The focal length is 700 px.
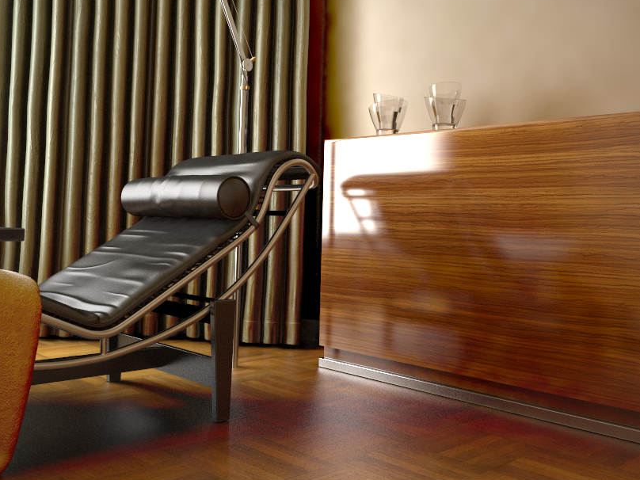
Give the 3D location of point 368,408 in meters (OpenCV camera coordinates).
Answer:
(0.15, 0.52, 2.22)

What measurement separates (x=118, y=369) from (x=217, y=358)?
346 mm

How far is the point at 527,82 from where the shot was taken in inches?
104

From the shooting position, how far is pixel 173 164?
3249mm

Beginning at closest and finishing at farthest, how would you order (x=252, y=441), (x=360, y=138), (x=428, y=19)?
(x=252, y=441)
(x=360, y=138)
(x=428, y=19)

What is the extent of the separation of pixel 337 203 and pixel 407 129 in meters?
0.56

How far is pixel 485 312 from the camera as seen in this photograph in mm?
2273

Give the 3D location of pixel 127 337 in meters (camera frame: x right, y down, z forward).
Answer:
(-0.65, 0.32, 2.37)

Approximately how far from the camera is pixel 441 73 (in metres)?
2.91

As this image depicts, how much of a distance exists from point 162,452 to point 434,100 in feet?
4.94

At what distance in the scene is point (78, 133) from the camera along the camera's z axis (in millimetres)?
3159

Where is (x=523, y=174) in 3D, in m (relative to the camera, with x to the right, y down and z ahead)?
(0.63, -0.20, 2.17)

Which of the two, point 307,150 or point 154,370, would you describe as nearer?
point 154,370

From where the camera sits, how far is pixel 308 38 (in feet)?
10.5

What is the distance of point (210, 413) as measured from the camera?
2100 millimetres

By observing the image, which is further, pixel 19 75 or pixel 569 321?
pixel 19 75

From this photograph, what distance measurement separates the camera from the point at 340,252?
2.71 metres

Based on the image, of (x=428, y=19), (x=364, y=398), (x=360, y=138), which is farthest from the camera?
(x=428, y=19)

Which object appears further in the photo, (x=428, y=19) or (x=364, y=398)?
(x=428, y=19)

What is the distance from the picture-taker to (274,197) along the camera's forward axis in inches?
125

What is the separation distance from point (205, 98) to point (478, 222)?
5.04 ft

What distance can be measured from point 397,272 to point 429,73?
0.95 m

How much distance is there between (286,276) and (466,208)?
3.77ft
